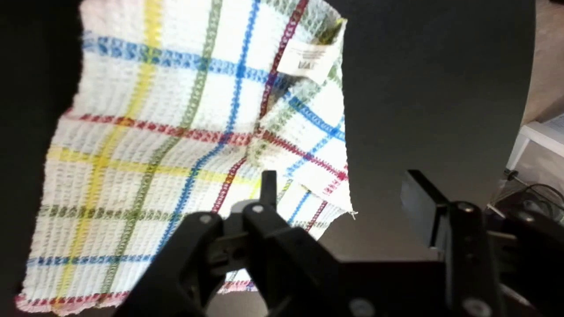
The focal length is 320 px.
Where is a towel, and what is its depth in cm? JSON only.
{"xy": [188, 118], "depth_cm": 19.3}
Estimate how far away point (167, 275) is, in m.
0.088
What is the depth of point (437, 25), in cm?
25.6
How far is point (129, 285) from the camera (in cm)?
25.6
